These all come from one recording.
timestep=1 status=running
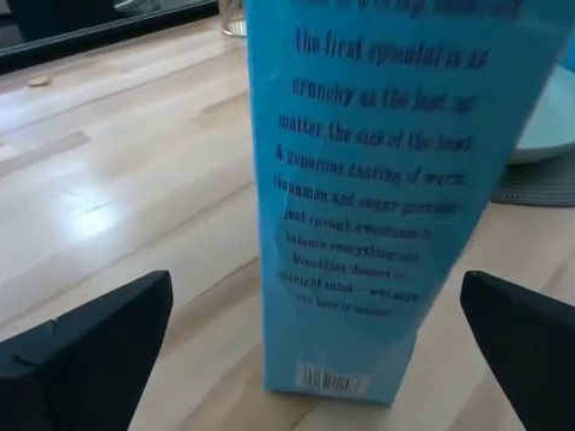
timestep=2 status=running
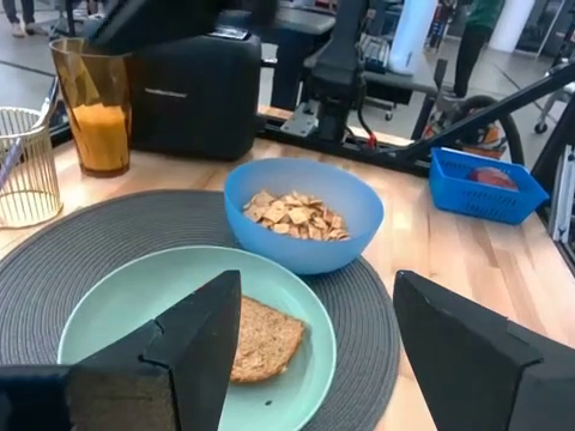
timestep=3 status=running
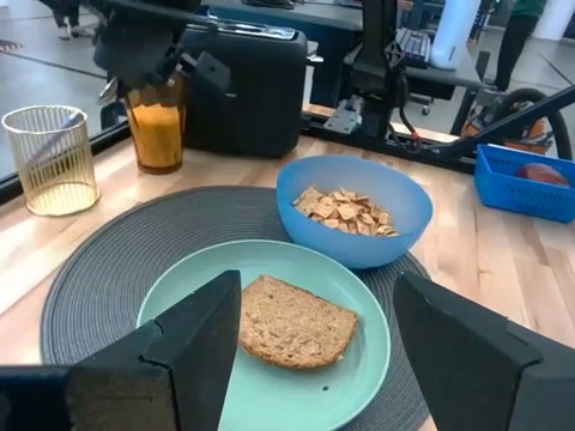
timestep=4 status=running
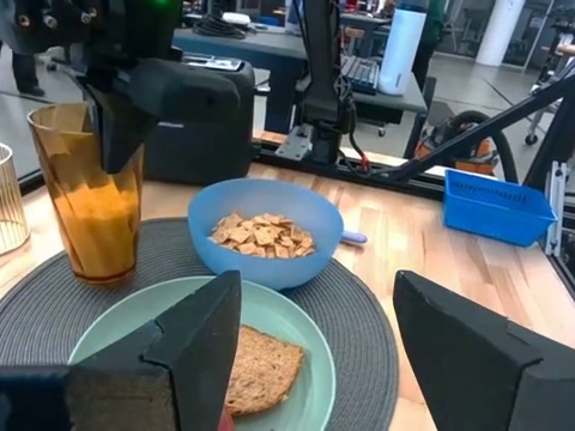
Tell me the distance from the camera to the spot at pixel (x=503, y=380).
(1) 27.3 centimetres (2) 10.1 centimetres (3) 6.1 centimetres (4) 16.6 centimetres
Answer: 3
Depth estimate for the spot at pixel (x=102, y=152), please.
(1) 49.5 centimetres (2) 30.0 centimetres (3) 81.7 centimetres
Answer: 2
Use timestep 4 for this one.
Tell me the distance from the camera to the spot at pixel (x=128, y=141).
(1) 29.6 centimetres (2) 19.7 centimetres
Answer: 1
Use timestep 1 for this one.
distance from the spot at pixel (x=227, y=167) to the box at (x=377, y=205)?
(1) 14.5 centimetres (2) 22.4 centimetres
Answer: 2
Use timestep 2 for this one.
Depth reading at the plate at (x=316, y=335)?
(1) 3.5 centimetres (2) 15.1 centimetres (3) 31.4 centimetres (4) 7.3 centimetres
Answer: 3
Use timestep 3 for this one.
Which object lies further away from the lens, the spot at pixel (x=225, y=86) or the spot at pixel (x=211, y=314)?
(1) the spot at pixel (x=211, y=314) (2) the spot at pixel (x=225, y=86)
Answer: 2
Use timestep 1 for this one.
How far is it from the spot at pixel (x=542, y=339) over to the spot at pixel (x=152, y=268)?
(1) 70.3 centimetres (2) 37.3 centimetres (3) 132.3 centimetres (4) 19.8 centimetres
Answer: 4
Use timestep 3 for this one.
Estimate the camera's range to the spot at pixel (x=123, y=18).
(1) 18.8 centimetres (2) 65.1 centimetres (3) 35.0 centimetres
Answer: 3
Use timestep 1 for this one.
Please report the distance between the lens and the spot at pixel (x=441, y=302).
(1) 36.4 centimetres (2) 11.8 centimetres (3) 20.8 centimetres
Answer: 3
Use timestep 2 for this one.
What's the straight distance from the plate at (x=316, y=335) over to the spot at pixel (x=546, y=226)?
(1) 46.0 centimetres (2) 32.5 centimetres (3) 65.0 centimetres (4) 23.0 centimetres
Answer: 1
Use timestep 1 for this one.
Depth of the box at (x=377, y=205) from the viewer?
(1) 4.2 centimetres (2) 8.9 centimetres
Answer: 2
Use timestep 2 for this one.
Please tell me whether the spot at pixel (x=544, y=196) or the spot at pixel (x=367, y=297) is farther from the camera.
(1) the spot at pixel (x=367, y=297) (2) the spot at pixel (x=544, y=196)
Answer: 2
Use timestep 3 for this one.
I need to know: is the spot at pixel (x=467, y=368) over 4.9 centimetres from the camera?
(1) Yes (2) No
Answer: 1
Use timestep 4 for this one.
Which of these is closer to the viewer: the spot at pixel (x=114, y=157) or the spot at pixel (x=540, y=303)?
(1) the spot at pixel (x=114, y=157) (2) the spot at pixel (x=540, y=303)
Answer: 1
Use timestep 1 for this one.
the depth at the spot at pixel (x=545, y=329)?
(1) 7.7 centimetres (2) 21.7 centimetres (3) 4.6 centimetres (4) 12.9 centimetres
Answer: 1
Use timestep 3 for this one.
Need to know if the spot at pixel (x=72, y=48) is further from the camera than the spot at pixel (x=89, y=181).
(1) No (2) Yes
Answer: 2
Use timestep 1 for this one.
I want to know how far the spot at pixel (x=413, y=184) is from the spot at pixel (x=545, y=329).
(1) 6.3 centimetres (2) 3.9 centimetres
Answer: 2
